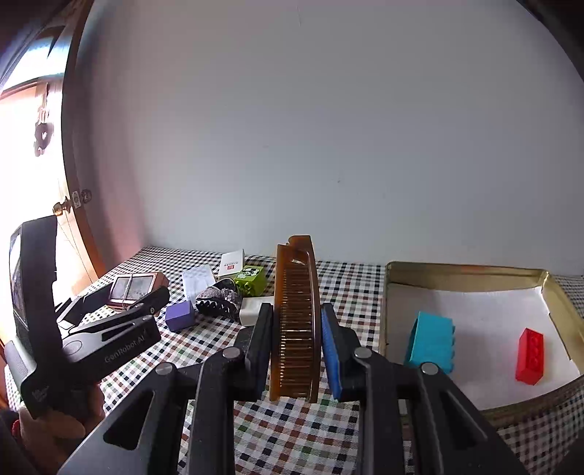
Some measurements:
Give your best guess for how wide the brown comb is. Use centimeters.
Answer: 2.4 centimetres.
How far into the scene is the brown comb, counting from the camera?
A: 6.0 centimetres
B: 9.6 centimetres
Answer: B
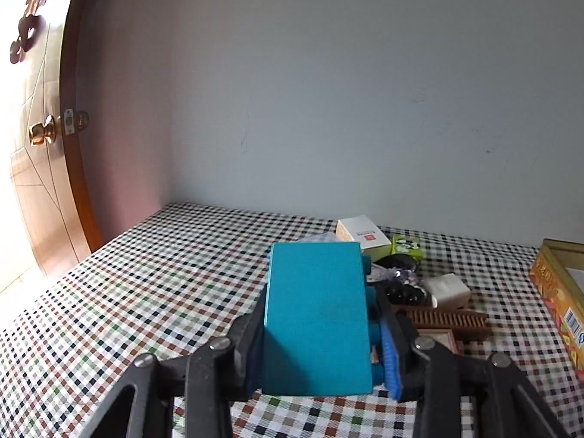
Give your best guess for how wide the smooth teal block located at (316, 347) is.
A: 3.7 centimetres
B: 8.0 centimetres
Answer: A
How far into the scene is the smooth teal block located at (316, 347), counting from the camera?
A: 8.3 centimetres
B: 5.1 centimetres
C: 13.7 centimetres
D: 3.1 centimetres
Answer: A
